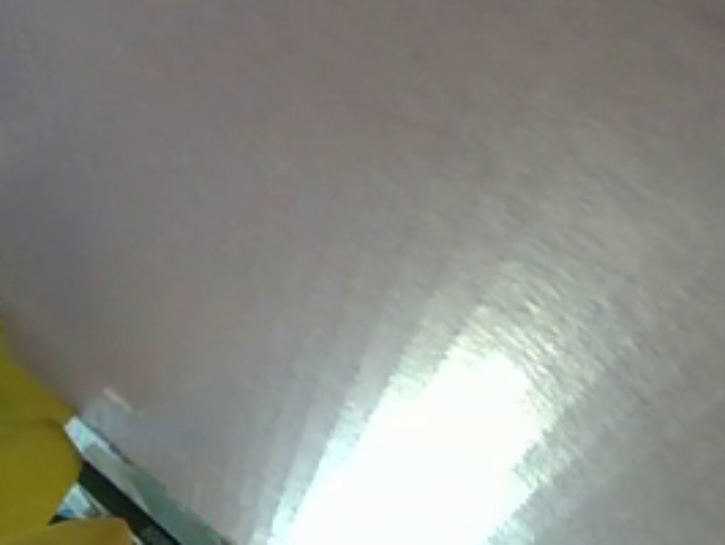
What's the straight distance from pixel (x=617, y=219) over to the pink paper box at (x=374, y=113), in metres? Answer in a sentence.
The actual distance between pixel (x=617, y=219) and the pink paper box at (x=374, y=113) is close to 0.025 metres.
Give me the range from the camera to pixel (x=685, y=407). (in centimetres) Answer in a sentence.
From where the picture was taken, pixel (x=685, y=407) is about 9.1 centimetres away.
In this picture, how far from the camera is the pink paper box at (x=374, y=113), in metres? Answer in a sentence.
In this image, the depth of the pink paper box at (x=374, y=113) is roughly 0.093 metres.
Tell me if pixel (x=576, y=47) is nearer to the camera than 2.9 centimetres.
No
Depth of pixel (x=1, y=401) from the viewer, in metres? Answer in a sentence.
Pixel (x=1, y=401) is at a depth of 0.303 metres.
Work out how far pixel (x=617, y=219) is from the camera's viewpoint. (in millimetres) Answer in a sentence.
The z-distance from the camera to pixel (x=617, y=219) is 79 millimetres.
